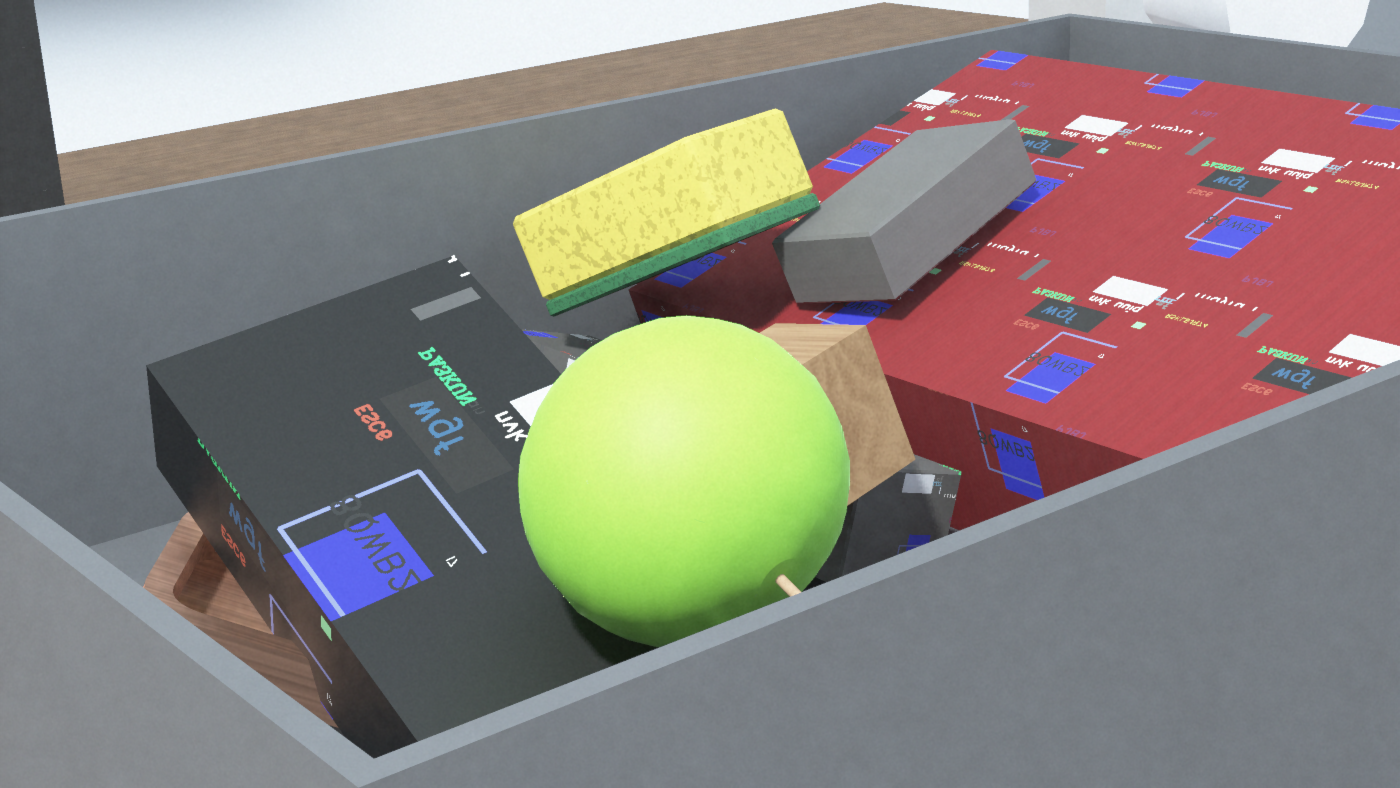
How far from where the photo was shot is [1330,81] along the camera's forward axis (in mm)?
832

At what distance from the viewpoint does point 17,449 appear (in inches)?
26.23

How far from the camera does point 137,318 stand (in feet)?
2.237

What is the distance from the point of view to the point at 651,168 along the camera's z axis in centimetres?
66.9

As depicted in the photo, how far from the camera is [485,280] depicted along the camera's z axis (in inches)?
30.16

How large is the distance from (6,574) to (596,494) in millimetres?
123

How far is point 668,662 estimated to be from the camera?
332 mm

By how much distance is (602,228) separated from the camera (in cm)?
69.0

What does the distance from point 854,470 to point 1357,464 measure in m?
0.158

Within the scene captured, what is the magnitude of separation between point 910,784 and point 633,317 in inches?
17.92

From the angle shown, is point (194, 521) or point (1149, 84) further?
point (1149, 84)

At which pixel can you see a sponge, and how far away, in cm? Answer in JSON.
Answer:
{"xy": [666, 210], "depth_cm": 67.1}

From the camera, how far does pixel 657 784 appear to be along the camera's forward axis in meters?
0.336

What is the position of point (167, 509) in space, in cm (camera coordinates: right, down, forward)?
(-18.6, 4.0, 70.5)

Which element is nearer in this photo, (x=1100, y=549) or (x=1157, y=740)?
(x=1100, y=549)

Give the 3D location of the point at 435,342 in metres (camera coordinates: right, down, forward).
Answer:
(-0.071, -0.014, 0.540)

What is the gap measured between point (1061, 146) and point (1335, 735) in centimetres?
33.4

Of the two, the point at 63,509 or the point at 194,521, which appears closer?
the point at 194,521
